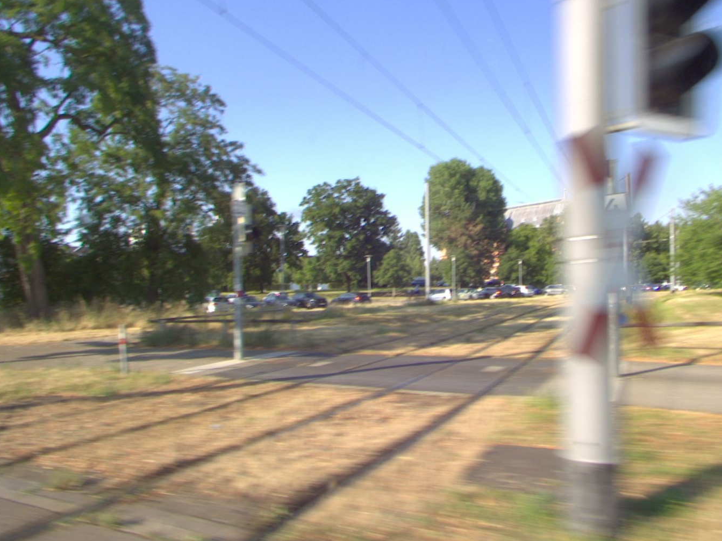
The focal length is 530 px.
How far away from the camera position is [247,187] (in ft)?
97.4

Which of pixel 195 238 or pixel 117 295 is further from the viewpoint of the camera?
pixel 117 295

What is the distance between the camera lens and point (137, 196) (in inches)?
1058

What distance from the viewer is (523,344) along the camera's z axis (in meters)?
14.6

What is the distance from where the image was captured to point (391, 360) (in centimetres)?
1181

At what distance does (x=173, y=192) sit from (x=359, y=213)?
4813 cm

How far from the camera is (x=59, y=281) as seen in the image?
98.3 ft

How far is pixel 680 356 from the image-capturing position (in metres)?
9.88

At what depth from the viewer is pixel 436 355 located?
12586 millimetres

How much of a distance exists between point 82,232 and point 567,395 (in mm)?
27539

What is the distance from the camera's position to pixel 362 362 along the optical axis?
11.7 metres

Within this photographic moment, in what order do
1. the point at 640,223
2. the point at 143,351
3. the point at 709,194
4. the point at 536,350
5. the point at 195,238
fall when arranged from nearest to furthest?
the point at 640,223 < the point at 536,350 < the point at 143,351 < the point at 195,238 < the point at 709,194

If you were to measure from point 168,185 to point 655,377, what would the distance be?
22547 mm

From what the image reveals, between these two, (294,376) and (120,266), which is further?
(120,266)

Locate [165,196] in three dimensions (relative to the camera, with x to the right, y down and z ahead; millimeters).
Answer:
(-8866, -3221, 25306)

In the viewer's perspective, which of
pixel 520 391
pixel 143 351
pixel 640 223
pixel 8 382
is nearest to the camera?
pixel 640 223

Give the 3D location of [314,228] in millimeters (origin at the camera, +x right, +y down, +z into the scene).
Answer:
(-6460, -5714, 76059)

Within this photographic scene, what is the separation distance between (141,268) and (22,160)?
10066mm

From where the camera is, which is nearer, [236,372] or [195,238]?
[236,372]

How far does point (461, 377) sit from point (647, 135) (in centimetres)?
708

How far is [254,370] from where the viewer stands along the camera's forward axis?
36.0 ft

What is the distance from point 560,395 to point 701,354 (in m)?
4.90

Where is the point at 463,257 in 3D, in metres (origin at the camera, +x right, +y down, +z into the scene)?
(14.87, -1.79, 74.90)
